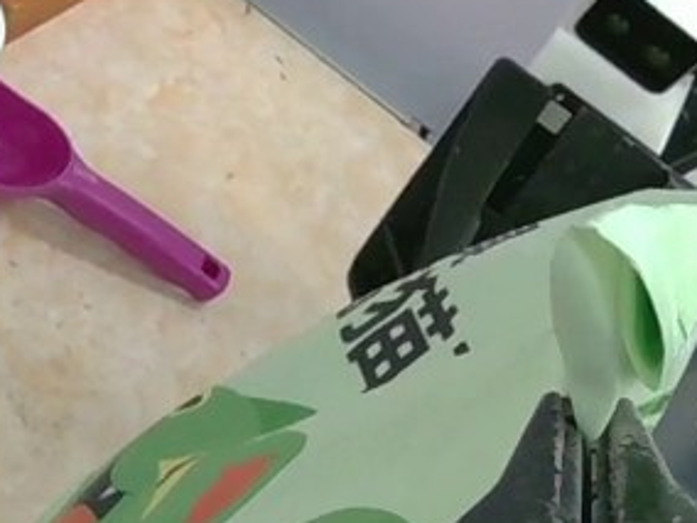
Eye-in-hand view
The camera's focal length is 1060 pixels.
- Along the viewing direction, how far away is the magenta scoop at 62,182? (Unit: millimetres)
- 617 mm from the camera.
- Straight-line distance, pixel 465,308 to pixel 428,60? (Unit: millimetres)
- Around 778 mm, point to point.
- whether pixel 96,362 is farther from the viewer than pixel 433,182
- Yes.
- Camera distance of pixel 612,148? (Unit: millimetres)
- About 371 mm from the camera.
